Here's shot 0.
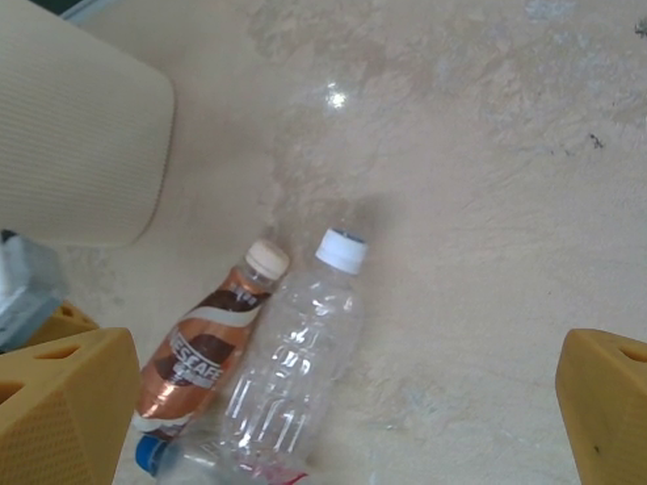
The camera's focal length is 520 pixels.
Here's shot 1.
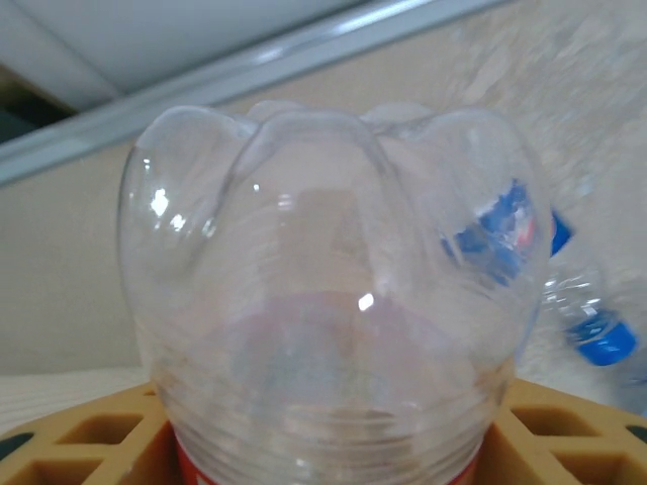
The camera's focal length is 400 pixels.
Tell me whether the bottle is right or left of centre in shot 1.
Right.
